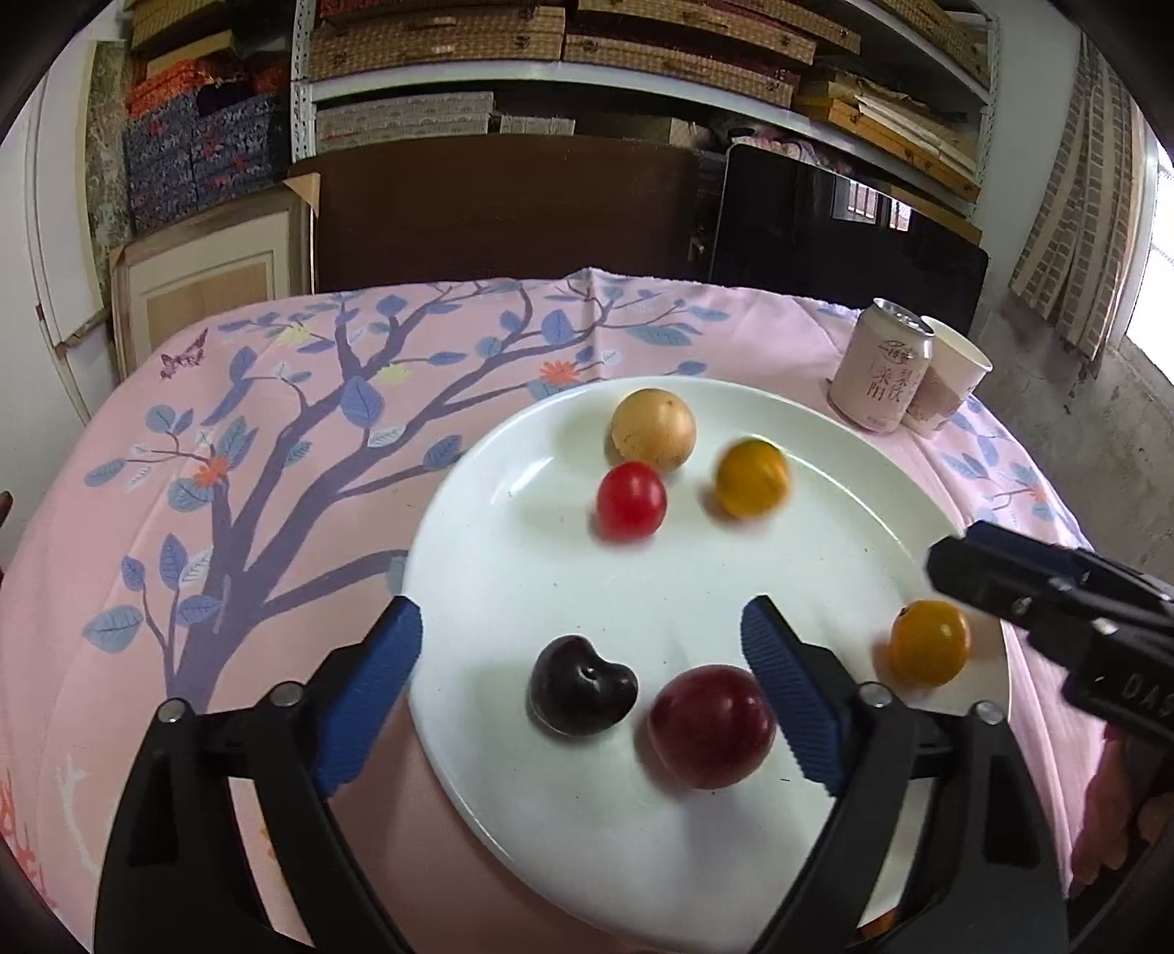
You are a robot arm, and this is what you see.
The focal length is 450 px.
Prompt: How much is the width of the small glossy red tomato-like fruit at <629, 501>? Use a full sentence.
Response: The small glossy red tomato-like fruit at <629, 501> is approximately 2.8 cm in width.

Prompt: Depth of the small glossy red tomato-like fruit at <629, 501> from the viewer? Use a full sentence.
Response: The estimated depth of the small glossy red tomato-like fruit at <629, 501> from the camera is 17.8 cm.

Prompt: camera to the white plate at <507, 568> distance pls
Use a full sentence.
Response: In camera coordinates, the white plate at <507, 568> has a depth of 16.8 cm.

